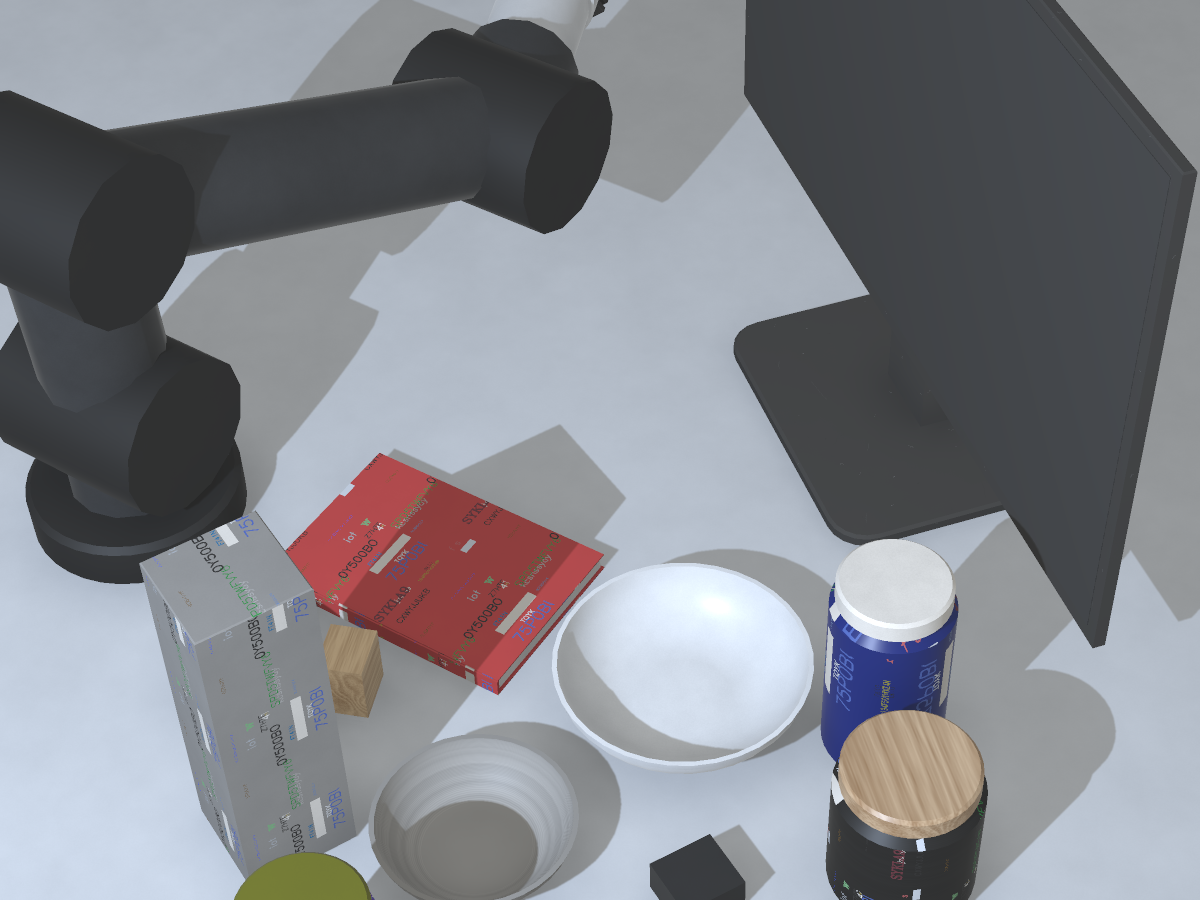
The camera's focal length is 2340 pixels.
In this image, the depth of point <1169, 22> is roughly 1.91 metres.
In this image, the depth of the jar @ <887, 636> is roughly 1.29 metres.
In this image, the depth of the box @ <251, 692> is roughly 1.23 metres.
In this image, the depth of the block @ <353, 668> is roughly 1.40 metres.
